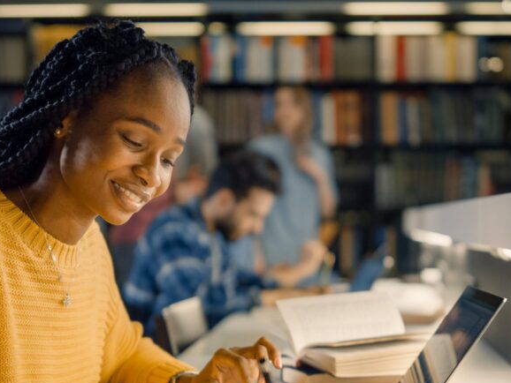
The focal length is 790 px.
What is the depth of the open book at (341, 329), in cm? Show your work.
Opposite edges: (290, 340), (430, 334)
Real size ≈ 27.8 cm
Size in the image = √((430 − 290)² + (340 − 334)²) = 140 px
Depth = focal length × real size ÷ size in the image = 790 × 27.8 ÷ 140 = 156.9 cm
